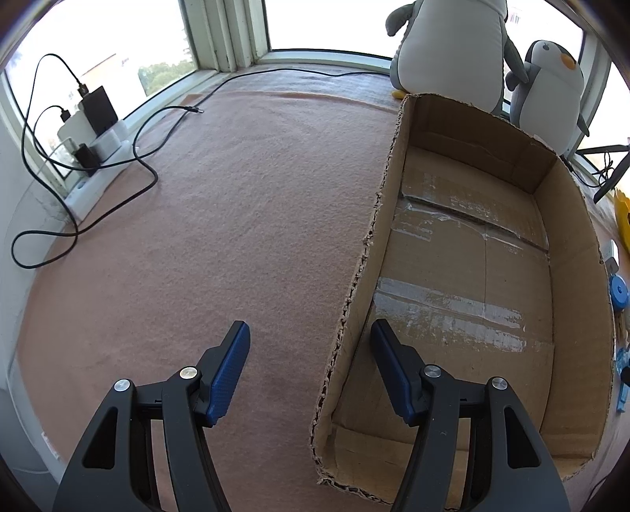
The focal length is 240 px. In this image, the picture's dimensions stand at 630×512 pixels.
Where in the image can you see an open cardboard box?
(567,221)

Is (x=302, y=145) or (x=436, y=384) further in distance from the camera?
(x=302, y=145)

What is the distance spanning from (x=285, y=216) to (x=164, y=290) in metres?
0.10

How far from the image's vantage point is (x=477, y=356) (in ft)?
0.37

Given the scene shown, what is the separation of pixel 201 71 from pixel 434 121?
473 millimetres

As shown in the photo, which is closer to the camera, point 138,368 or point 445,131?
point 138,368

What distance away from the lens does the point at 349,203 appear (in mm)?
176

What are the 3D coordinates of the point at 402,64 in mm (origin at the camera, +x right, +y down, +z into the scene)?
(129, -277, 235)

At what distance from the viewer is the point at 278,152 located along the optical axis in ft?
0.69

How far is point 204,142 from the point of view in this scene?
234 millimetres

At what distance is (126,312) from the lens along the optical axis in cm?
14.2

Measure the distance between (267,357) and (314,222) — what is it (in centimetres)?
9.4

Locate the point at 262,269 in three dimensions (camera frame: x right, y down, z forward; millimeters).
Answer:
(-30, 4, 153)

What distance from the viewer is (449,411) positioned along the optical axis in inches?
2.11

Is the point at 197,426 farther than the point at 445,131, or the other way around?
the point at 445,131

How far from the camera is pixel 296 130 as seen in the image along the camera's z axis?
229 mm

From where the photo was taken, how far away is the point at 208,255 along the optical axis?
16.0 centimetres

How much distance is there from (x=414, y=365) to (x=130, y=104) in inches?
19.79
